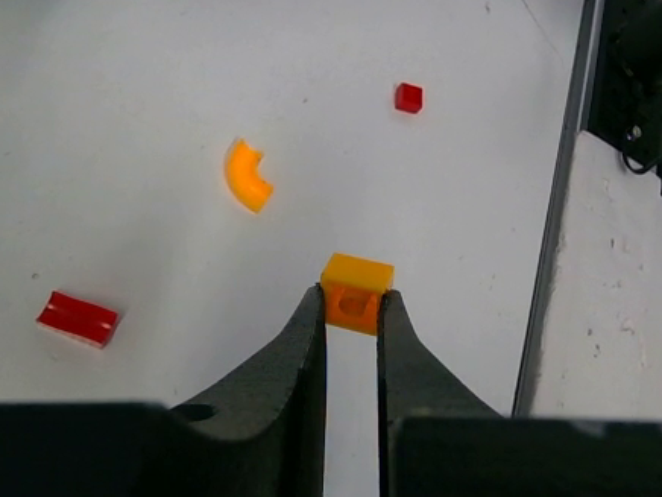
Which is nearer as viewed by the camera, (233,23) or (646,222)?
(233,23)

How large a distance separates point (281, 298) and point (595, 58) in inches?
13.90

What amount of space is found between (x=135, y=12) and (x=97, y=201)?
121 mm

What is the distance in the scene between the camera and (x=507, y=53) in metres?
0.46

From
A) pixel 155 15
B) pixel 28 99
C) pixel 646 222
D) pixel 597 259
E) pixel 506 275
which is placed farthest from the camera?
pixel 646 222

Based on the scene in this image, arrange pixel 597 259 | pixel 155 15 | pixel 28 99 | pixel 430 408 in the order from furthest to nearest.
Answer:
pixel 597 259
pixel 155 15
pixel 28 99
pixel 430 408

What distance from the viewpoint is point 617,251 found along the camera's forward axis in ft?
1.44

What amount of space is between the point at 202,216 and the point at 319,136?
9.3cm

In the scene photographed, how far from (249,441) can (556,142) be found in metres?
0.45

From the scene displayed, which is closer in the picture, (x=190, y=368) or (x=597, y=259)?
(x=190, y=368)

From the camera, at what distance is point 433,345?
0.36 metres

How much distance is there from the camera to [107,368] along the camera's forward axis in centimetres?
29.7

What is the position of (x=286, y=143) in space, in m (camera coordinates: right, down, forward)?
(-0.027, -0.064, 0.367)

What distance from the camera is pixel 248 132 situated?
1.179 ft

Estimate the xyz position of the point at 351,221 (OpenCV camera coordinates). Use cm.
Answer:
(1.3, -1.7, 36.8)

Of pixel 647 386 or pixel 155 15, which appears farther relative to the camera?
pixel 647 386

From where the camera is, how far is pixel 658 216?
0.48 meters

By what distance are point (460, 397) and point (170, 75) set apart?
12.43 inches

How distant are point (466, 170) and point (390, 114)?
0.07 metres

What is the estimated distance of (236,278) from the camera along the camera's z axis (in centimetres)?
33.2

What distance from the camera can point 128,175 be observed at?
12.88 inches

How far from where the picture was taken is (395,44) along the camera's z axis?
0.42 metres

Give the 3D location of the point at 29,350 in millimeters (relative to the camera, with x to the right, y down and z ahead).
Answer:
(-139, 47, 288)
